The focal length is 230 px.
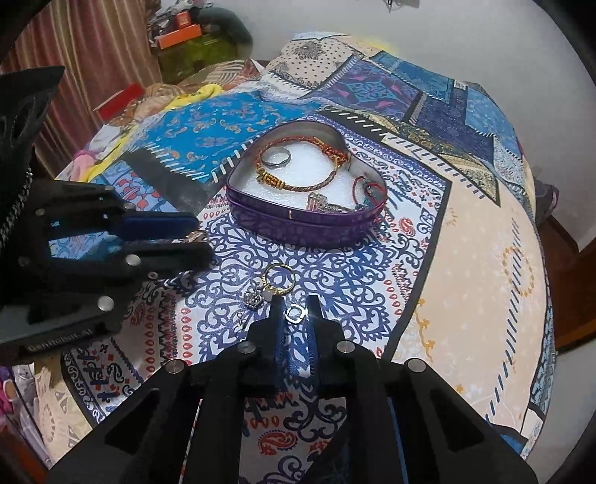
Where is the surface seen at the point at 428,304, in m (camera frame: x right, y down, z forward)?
(0.089, 0.038, 0.127)

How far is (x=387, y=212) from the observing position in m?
0.17

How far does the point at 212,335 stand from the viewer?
0.11m

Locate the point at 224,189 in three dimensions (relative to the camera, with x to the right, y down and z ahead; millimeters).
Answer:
(-55, -47, 182)

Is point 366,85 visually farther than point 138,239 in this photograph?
Yes

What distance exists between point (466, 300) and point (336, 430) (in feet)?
0.41

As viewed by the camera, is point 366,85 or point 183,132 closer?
point 183,132

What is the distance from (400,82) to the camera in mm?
412

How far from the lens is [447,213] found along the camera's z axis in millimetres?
169

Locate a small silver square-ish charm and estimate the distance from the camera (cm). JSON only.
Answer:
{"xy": [296, 314], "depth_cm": 12.2}

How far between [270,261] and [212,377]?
0.09 m

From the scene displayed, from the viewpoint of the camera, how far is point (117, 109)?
717mm

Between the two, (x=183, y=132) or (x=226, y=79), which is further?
(x=226, y=79)

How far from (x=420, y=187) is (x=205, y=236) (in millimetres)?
185

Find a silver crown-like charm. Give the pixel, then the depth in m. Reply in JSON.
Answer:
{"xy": [253, 298], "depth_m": 0.127}

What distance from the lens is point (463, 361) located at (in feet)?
0.34

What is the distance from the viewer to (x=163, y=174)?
189 mm

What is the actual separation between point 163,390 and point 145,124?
0.43 metres

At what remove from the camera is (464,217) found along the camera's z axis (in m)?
0.17
